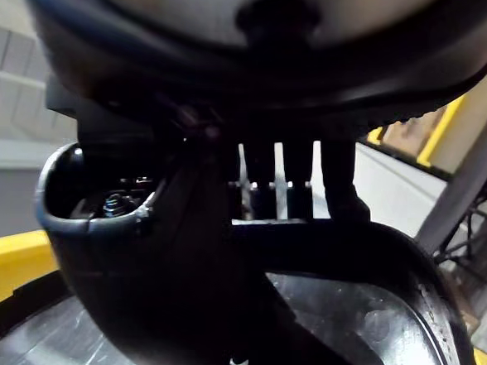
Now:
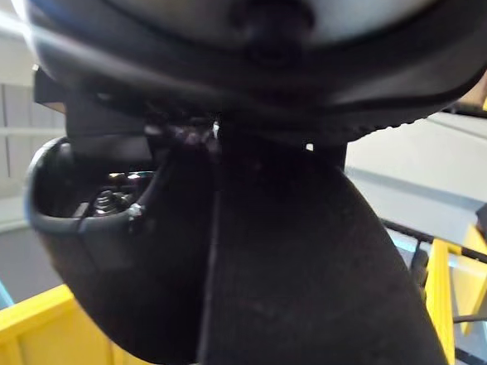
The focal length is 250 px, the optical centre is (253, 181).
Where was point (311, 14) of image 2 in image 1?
on the gripper
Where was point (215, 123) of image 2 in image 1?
moved
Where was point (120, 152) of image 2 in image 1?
moved
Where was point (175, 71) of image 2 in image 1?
moved
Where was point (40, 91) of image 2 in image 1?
on the gripper
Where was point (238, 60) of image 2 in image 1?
moved
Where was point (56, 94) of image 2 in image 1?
on the gripper
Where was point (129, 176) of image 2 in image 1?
moved
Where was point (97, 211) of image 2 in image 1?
on the gripper
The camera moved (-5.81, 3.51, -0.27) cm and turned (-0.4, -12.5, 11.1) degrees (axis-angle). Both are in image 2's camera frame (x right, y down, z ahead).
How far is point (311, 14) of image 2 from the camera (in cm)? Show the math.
Match in image 1: it moves with the camera, so can't triangulate
Depth ≈ 4.5 cm
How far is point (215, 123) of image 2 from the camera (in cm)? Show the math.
Match in image 1: it moved, so can't triangulate
Depth ≈ 6.2 cm
